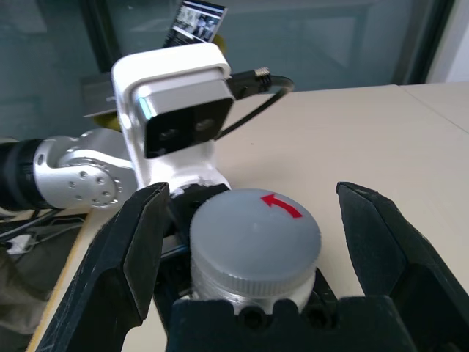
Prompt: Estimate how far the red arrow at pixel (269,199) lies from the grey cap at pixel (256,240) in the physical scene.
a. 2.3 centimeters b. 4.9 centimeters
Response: a

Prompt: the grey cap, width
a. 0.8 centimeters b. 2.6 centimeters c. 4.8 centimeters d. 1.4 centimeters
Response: c

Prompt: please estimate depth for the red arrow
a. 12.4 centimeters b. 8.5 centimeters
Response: a

